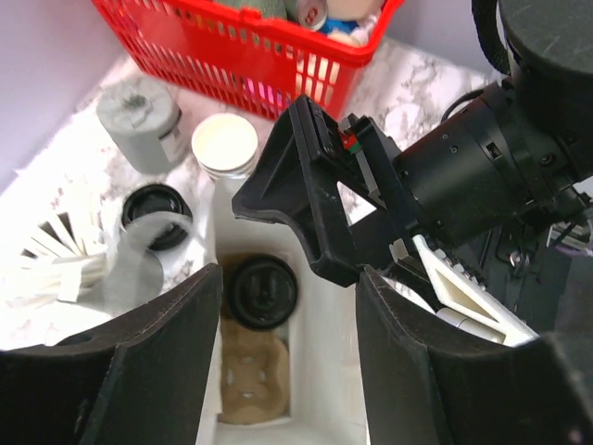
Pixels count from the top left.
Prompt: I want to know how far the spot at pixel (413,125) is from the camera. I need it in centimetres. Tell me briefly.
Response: 65.6 cm or so.

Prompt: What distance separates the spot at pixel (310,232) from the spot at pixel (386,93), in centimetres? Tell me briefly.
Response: My estimate is 59.9 cm.

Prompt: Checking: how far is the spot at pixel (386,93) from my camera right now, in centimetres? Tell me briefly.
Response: I'd say 67.9 cm.

